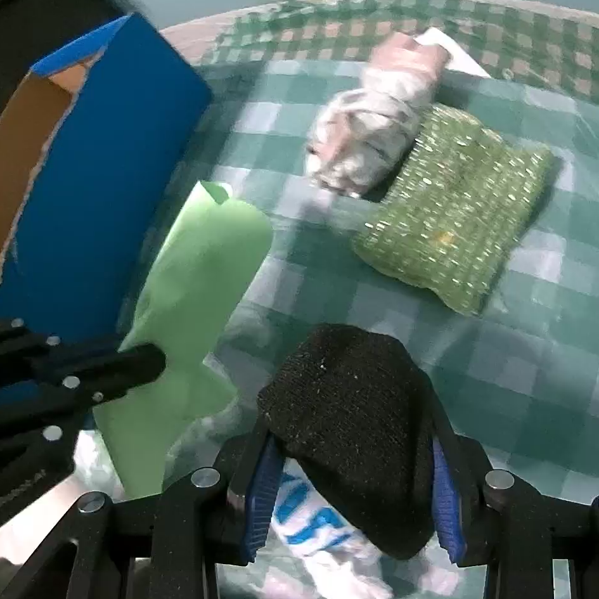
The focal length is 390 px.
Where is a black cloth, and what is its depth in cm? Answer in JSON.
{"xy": [348, 404], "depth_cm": 10.0}
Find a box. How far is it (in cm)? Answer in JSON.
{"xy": [83, 149], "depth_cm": 19.8}
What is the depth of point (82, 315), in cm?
23.3
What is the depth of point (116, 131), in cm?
21.8
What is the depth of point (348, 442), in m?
0.10
